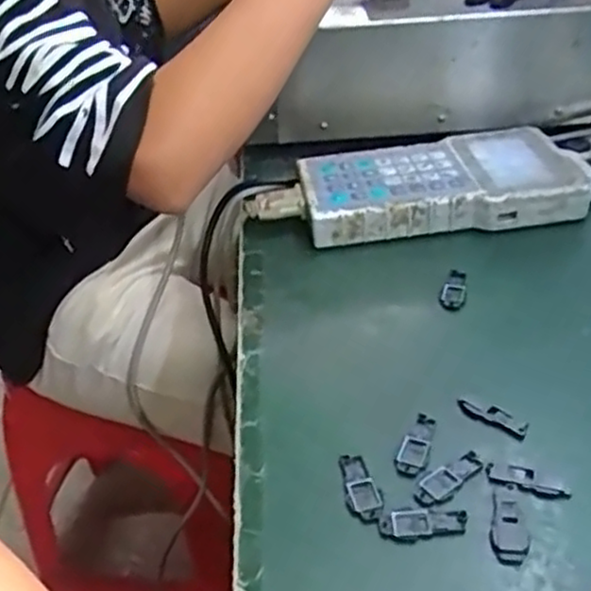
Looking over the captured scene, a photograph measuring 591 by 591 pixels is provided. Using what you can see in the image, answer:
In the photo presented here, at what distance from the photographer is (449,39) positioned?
0.582 metres

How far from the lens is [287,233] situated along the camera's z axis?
1.819 feet

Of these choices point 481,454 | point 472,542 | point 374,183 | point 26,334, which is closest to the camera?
point 472,542

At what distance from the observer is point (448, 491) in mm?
363

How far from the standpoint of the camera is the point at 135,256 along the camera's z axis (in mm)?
805

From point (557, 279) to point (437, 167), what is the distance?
127mm

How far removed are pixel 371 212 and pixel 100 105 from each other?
0.197m

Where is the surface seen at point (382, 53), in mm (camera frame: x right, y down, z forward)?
(72, -198, 607)

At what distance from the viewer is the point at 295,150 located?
625 millimetres

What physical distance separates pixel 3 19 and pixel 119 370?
332 millimetres

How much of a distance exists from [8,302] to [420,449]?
520 millimetres

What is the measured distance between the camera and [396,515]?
0.353m

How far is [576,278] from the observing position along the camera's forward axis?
48.8 cm

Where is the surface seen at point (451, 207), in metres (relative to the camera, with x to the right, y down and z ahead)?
(0.111, -0.063, 0.526)

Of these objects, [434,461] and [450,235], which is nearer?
[434,461]

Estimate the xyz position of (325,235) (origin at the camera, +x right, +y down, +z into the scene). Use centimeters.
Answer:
(2.1, -4.3, 52.8)

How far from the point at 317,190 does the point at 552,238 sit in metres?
0.172

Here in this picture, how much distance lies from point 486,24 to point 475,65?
0.138 ft

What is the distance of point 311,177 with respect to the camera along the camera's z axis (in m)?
0.556

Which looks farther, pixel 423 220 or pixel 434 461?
pixel 423 220

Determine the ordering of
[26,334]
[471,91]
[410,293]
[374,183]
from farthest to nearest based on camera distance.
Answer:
[26,334], [471,91], [374,183], [410,293]

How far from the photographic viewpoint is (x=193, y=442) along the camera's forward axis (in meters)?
0.736

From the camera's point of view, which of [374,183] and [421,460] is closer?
[421,460]
